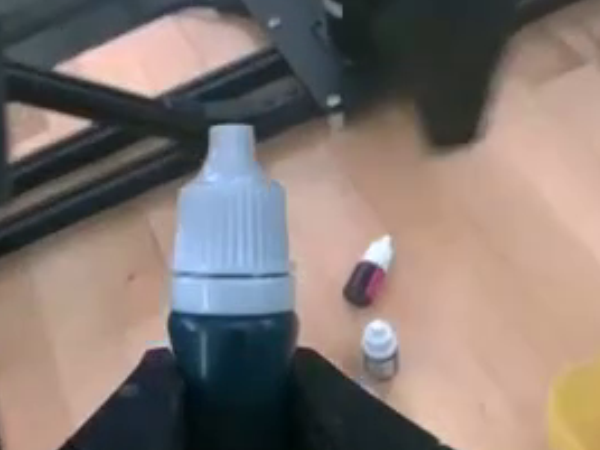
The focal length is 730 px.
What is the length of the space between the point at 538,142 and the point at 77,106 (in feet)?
1.005

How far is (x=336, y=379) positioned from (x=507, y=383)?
0.348m

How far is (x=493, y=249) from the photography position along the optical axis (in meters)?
0.478

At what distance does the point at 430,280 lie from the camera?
46.7 centimetres

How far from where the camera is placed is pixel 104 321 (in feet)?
1.555

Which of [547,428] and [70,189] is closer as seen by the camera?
[547,428]

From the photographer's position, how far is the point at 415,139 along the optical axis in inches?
21.23

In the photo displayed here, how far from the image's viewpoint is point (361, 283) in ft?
1.484

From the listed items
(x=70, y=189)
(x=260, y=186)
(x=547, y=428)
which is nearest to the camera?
(x=260, y=186)

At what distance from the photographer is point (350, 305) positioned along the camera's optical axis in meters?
0.463

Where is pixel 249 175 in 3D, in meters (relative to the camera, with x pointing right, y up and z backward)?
(-0.007, 0.006, -0.097)

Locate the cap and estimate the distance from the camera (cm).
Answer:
[231,233], 9.4 cm

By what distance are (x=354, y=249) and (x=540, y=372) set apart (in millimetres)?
132

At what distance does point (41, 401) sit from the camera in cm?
44.3

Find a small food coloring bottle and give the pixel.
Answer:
(231,289)

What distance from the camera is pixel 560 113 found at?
0.538 m

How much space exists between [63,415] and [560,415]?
28.2 centimetres

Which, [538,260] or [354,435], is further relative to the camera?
[538,260]

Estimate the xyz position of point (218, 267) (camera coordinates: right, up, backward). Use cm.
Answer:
(-1.1, -0.5, -9.3)
